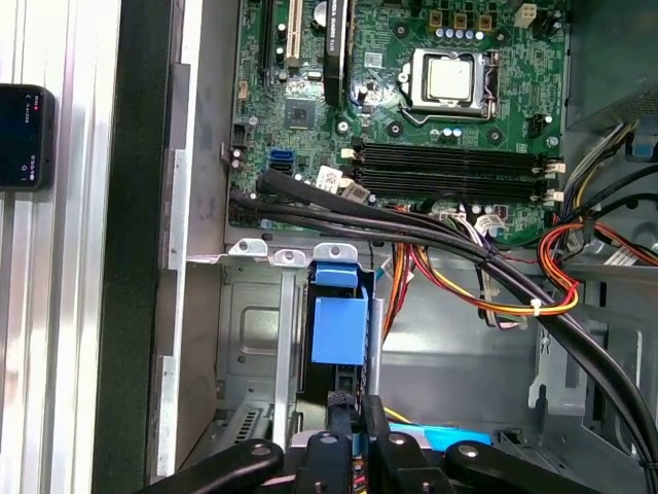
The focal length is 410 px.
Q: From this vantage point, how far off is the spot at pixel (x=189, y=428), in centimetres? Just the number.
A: 23.1
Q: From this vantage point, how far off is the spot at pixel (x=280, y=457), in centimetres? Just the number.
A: 10.1
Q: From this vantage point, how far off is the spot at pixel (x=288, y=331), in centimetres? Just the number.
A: 16.3
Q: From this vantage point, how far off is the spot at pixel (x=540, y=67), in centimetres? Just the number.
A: 30.5
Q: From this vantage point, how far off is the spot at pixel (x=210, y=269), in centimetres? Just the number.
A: 28.0
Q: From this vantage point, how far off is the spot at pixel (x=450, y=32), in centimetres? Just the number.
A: 29.9
